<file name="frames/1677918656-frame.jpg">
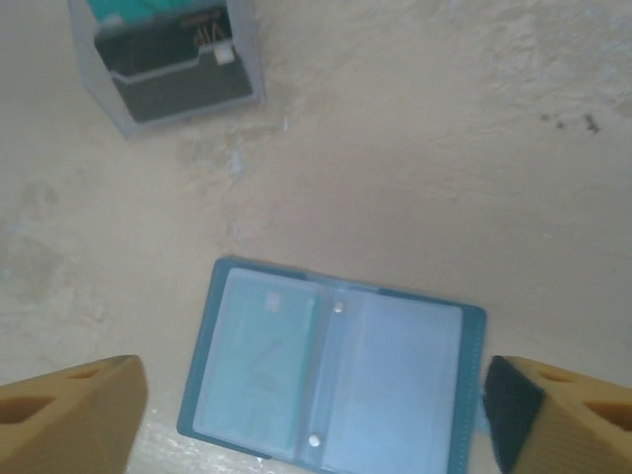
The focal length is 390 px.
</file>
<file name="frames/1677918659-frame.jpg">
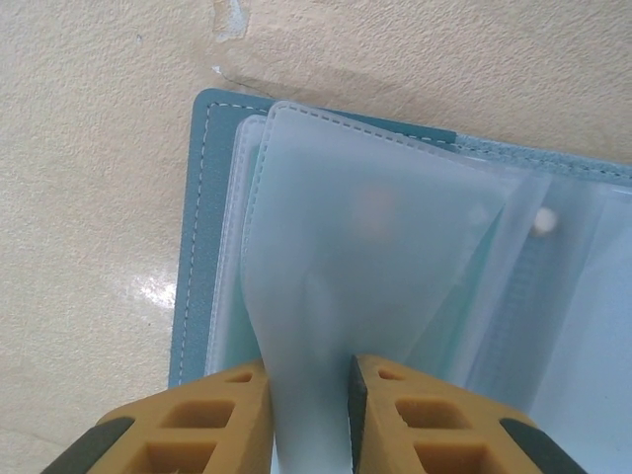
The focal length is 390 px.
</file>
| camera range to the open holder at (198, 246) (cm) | 9.7 |
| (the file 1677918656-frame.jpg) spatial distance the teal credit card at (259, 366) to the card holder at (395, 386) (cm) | 7.6 |
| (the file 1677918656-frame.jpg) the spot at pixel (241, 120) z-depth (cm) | 26.5 |
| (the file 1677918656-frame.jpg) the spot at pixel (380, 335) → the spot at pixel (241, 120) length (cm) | 16.7 |
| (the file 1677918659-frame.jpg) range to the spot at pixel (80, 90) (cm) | 9.8 |
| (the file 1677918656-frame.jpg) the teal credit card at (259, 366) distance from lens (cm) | 22.1 |
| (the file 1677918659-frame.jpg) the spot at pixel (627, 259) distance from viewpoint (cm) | 8.2 |
